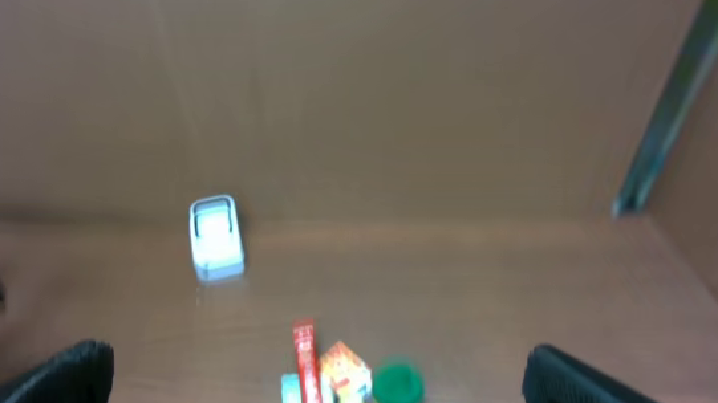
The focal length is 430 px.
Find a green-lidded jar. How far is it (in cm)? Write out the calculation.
Location: (398, 382)
Edges: (373, 399), (422, 399)
Size in pixels = 422 - 373 = 49 px
True size ≈ 5.8 cm
Depth = focal length · true size / size in pixels = 430 · 5.8 / 49 = 50.9 cm
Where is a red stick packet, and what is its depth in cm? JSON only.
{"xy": [304, 328], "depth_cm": 65.2}
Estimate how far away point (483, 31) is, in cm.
65.0
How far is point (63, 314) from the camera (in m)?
0.798
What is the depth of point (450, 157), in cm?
79.3
